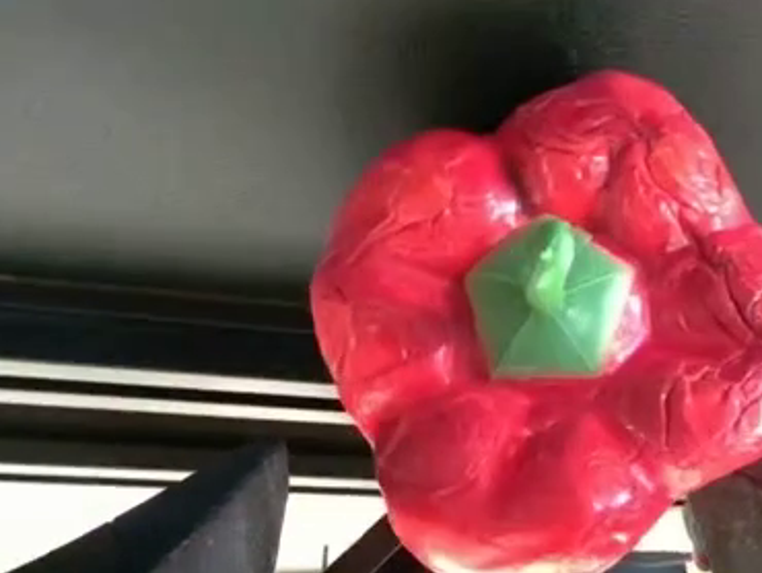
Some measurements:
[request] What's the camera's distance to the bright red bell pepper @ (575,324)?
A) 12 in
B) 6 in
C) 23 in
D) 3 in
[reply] D) 3 in
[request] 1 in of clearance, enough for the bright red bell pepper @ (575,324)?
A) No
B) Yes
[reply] A) No
